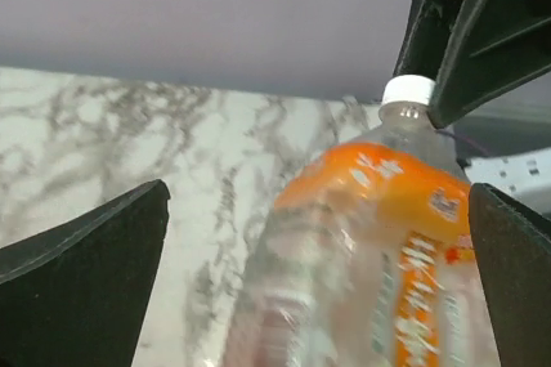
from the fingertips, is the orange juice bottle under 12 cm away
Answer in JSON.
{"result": true}
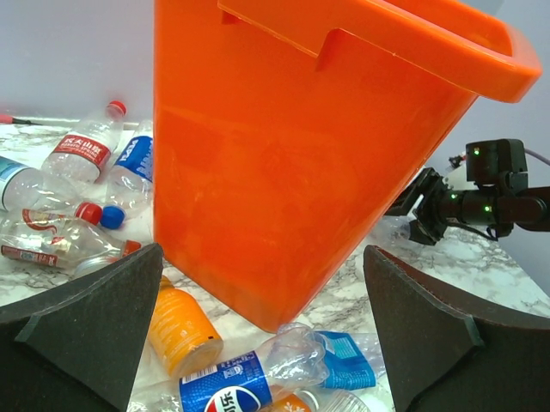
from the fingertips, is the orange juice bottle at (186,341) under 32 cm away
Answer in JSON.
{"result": true}
